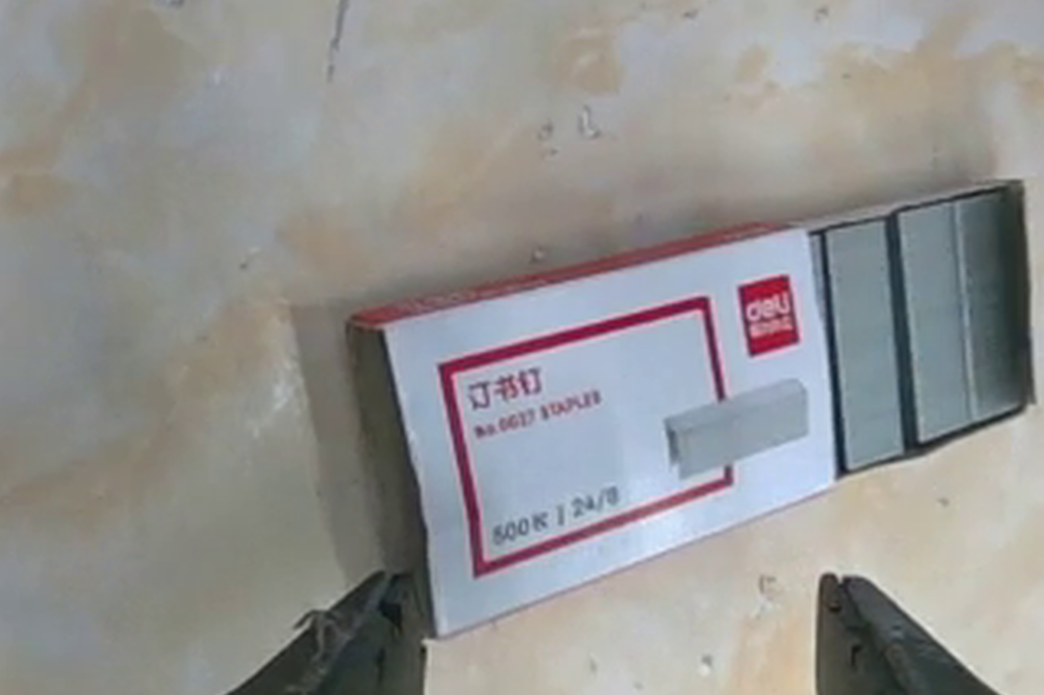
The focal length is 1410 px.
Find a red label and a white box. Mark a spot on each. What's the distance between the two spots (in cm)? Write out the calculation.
Red label: pixel (761, 298), depth ≈ 19.4 cm
White box: pixel (598, 396), depth ≈ 17.9 cm
Gap in the image plane ≈ 2.6 cm
Depth gap = 19.4 - 17.9 = 1.5 cm
Total distance = sqrt(gap in the image plane^2 + depth gap^2) = sqrt(2.6^2 + 1.5^2) = 3.0 cm
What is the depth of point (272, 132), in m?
0.163
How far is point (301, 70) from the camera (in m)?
0.164
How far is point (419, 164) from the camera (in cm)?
17.5
